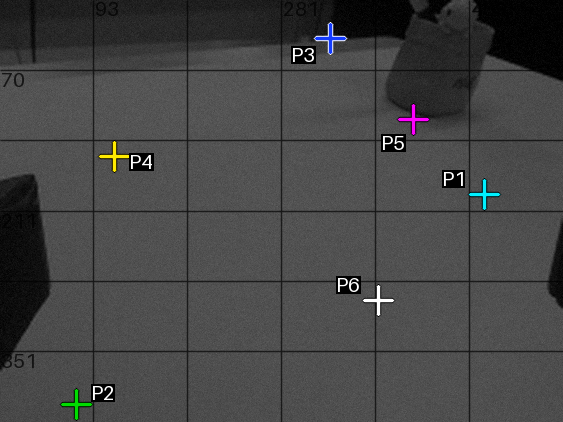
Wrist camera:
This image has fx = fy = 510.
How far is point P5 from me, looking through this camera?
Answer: 45.9 cm.
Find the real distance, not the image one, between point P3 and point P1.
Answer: 154.4 cm.
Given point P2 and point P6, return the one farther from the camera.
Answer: Point P6.
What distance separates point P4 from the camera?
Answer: 31.8 cm.
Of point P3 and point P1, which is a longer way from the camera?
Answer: Point P3.
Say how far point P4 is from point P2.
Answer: 18.0 cm.
